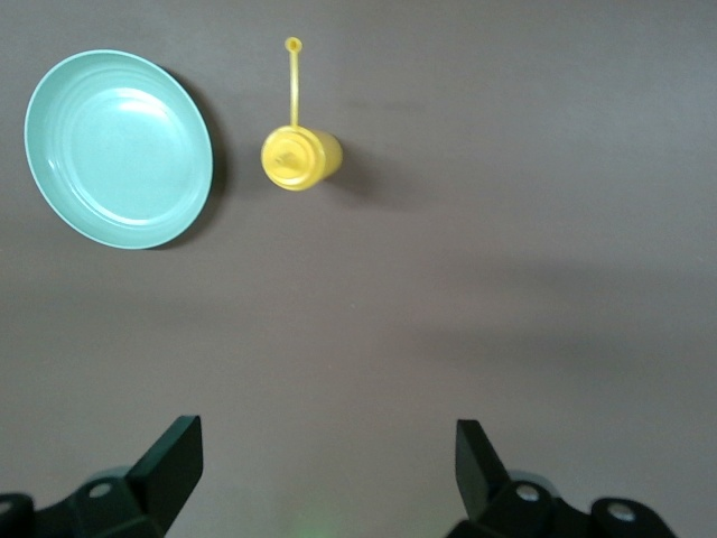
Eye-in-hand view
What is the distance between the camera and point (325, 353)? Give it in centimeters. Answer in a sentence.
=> The depth is 51.9 centimetres.
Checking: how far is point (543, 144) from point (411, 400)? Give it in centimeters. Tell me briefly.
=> Straight line: 32.6 centimetres.
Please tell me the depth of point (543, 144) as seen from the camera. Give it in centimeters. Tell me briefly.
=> Around 44.0 centimetres.
